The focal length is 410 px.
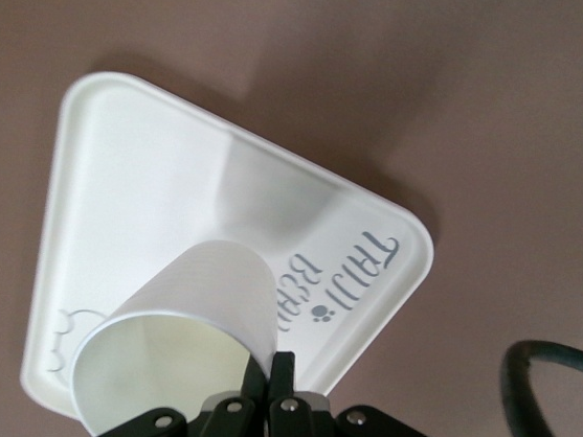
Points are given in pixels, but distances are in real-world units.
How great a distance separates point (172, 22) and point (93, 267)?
170mm

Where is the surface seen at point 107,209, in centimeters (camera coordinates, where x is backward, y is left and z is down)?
(-25.5, 11.5, -0.5)

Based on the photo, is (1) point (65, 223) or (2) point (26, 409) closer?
(1) point (65, 223)

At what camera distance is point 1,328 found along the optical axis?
32.5 cm

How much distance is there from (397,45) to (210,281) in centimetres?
13.9

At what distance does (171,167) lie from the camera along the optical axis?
0.235 meters

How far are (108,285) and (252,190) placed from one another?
133mm

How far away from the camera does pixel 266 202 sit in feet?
0.782

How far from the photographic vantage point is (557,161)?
0.207 m

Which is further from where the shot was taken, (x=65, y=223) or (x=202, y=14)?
(x=65, y=223)

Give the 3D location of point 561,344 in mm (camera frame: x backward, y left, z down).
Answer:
(-256, -175, 82)

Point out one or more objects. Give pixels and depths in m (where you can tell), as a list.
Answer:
- black cable (563, 353)
- tray (151, 181): 0.241 m

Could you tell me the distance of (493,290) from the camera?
24.8 centimetres

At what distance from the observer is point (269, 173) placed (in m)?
0.229

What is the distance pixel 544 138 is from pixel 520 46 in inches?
1.90

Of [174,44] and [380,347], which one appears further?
[380,347]

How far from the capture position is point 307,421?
0.108 meters

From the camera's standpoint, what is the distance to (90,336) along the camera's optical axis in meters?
0.139
